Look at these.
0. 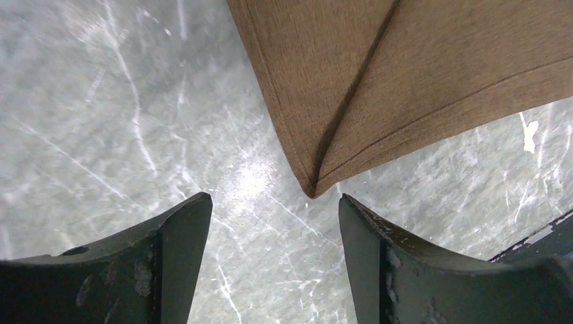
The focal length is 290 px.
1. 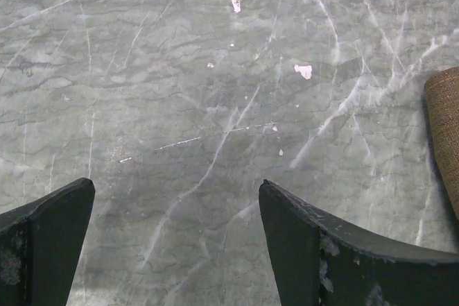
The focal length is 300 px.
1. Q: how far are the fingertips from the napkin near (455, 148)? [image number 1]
15.8 centimeters
